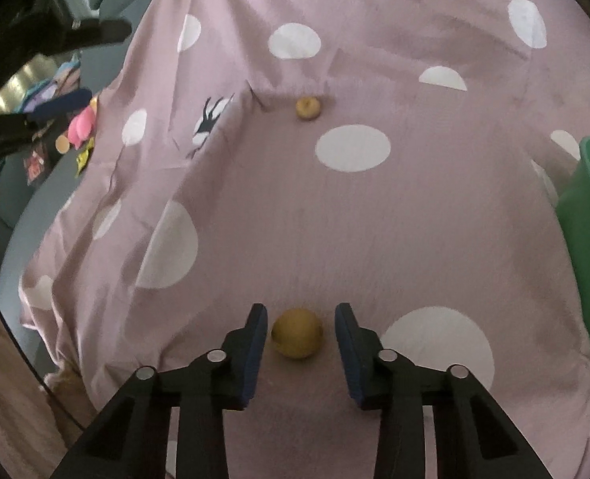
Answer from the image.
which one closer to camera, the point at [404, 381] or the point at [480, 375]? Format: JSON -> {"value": "point at [404, 381]"}
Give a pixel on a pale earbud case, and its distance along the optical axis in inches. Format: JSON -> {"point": null, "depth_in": null}
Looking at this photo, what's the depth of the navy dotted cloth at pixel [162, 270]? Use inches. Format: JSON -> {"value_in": null}
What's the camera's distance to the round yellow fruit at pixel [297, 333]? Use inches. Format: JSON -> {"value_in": 4.3}
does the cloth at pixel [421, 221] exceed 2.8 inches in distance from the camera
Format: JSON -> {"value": true}
